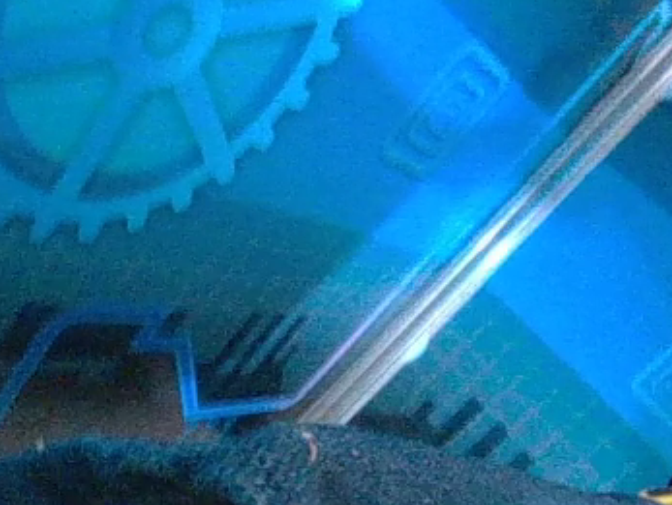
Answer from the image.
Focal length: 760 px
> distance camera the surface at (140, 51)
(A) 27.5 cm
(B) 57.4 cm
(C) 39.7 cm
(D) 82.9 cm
C
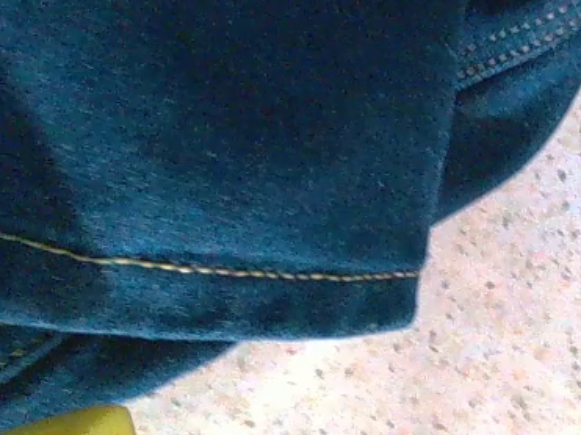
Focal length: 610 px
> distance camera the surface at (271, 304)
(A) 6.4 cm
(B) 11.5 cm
B
